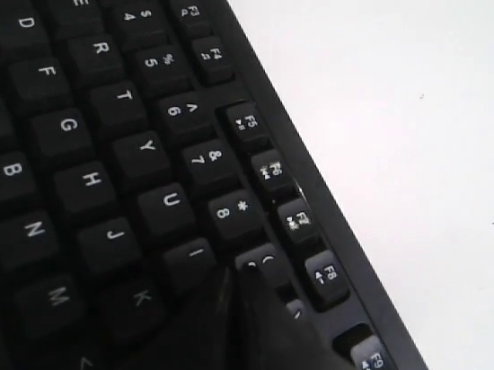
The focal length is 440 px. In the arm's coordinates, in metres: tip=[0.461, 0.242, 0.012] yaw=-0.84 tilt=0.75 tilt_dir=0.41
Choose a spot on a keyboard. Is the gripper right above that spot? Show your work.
Keyboard: pixel (126, 156)
Where the gripper would land: (226, 323)
Gap right in the image ≈ -0.032 m
Gap up in the image ≈ 0.048 m
Image right, in the arm's axes = (cos(yaw), sin(yaw)) = (cos(-0.84), sin(-0.84)) = (0.667, -0.745)
Image up, in the arm's axes = (-sin(yaw), cos(yaw)) = (0.745, 0.667)
Move = gap right * image right + gap up * image up = -0.032 * (0.667, -0.745) + 0.048 * (0.745, 0.667) = (0.014, 0.056) m
Goal = tip + move = (0.461, 0.242) + (0.014, 0.056) = (0.475, 0.298) m
Distance to move = sqrt(0.014^2 + 0.056^2) = 0.058 m
Lined up (within 0.02 m)? 0.058 >= 0.02, so no
